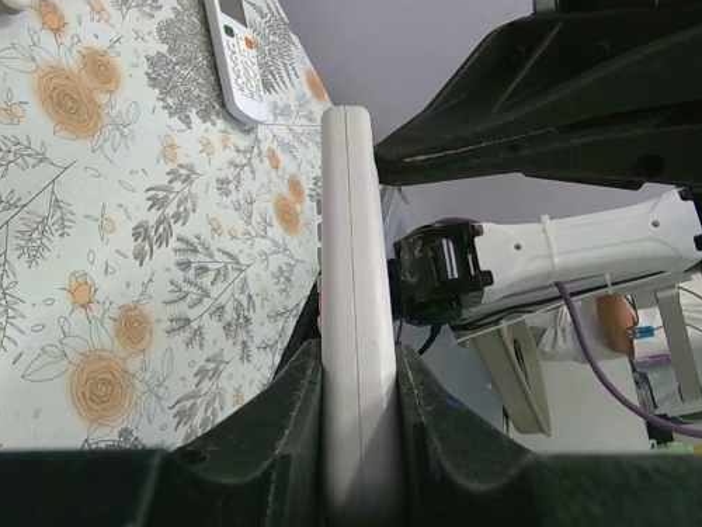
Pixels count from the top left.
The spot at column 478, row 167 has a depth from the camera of 16cm.
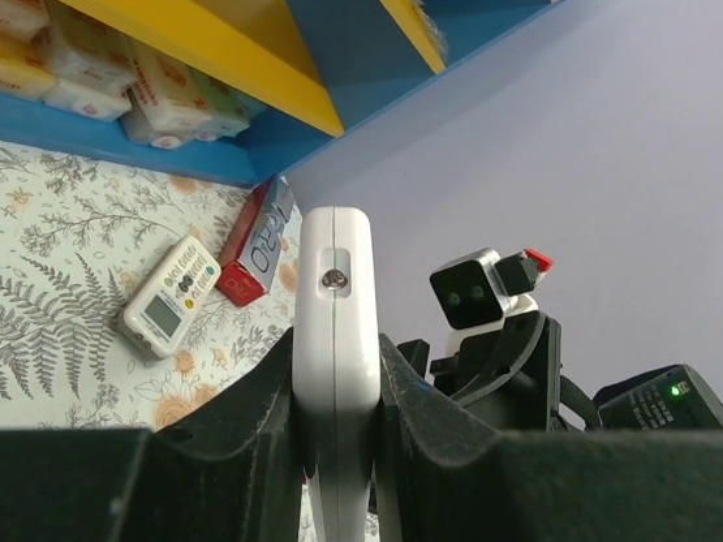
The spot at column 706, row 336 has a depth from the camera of 62cm.
